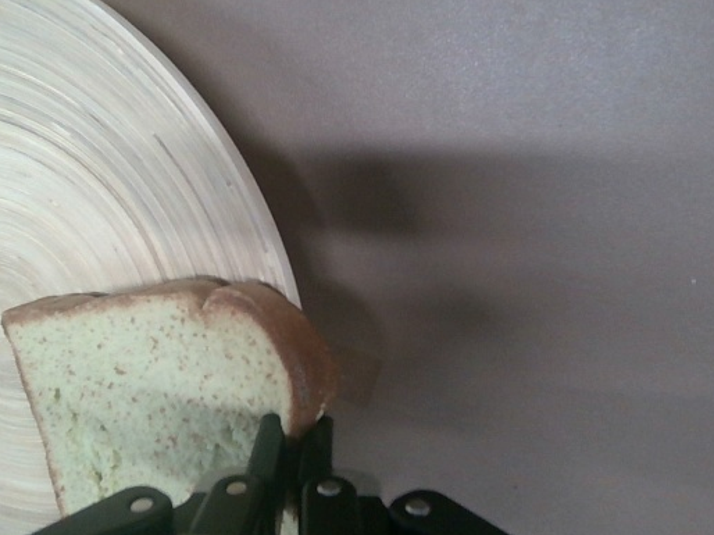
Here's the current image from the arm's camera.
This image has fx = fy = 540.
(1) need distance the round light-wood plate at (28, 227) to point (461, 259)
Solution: 0.174 m
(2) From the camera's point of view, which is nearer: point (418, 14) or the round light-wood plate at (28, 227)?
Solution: Point (418, 14)
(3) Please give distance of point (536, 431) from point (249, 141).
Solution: 0.153 m
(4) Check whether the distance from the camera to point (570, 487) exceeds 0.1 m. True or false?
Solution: True
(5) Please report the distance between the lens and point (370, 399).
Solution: 0.216 m
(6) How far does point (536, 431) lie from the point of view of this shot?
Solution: 0.206 m
